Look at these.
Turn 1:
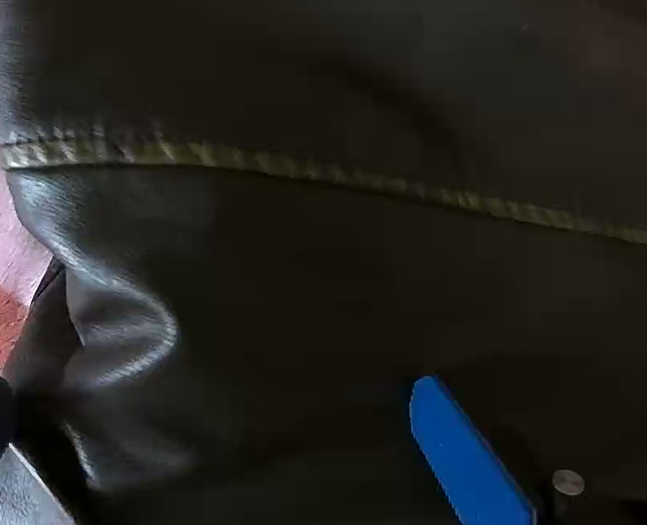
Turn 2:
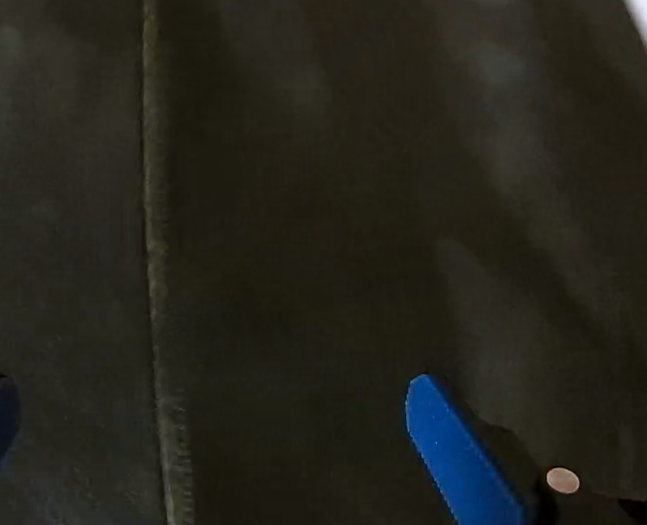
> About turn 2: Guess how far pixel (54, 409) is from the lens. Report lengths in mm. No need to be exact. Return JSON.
{"answer_mm": 143}
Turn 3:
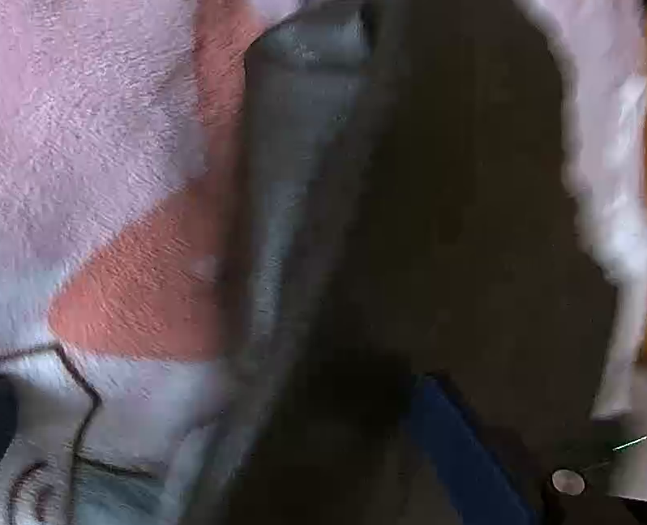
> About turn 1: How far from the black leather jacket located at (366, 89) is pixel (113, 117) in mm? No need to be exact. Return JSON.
{"answer_mm": 62}
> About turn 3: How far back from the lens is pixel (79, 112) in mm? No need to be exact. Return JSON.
{"answer_mm": 124}
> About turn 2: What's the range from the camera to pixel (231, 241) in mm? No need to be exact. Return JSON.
{"answer_mm": 173}
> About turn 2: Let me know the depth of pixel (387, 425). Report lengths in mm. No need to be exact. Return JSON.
{"answer_mm": 183}
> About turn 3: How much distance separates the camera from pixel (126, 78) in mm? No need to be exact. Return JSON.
{"answer_mm": 134}
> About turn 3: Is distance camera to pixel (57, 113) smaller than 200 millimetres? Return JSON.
{"answer": true}
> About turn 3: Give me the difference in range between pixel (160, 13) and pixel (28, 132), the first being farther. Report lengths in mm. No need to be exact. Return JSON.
{"answer_mm": 27}
